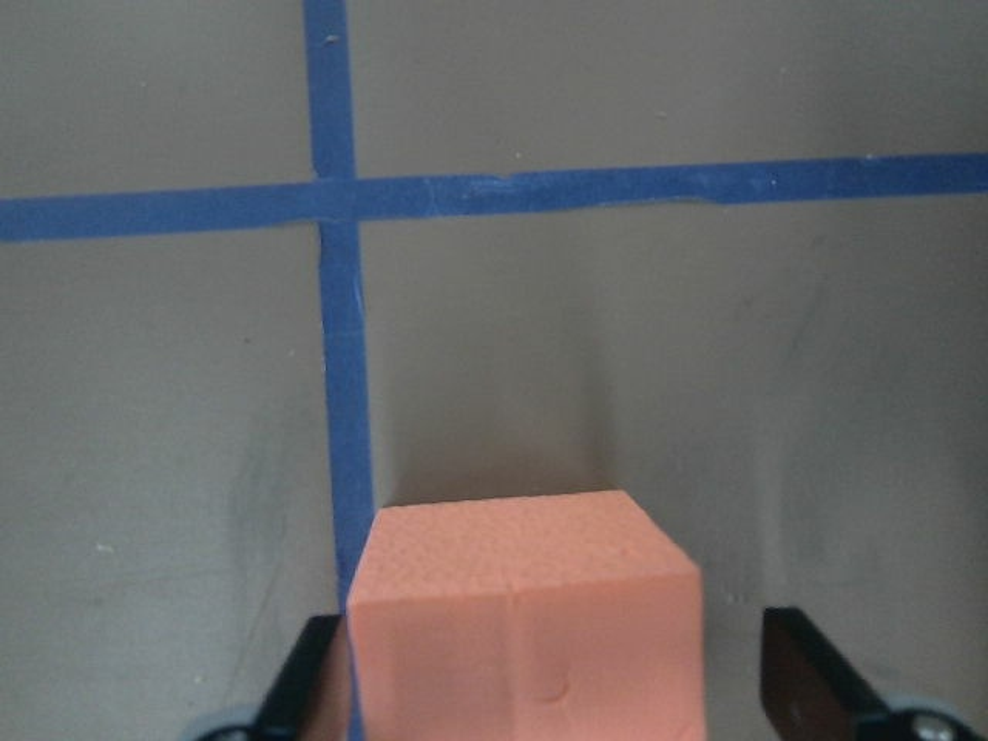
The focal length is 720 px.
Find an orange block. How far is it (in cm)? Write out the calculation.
Location: (530, 618)
Edges: (348, 615), (701, 615)
Size in pixels = 701 - 348 = 353 px
Physical size ~ 5.9 cm
Depth = focal length * physical size / size in pixels = 720 * 5.9 / 353 = 12.0 cm
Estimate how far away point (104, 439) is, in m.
0.171
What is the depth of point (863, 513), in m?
0.180
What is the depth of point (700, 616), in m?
0.121
